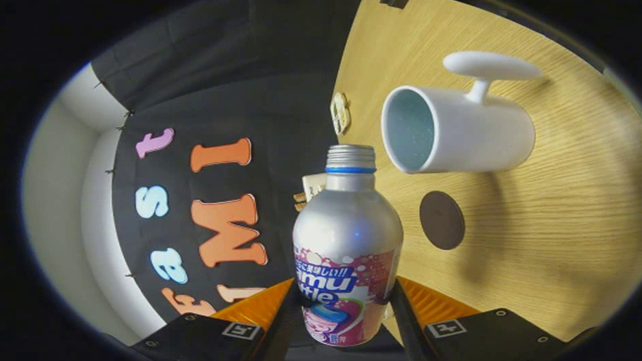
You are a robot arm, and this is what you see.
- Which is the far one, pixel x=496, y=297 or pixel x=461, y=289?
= pixel x=461, y=289
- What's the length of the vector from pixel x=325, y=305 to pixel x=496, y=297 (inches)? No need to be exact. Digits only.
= 7
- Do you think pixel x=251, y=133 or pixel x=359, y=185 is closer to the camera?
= pixel x=359, y=185
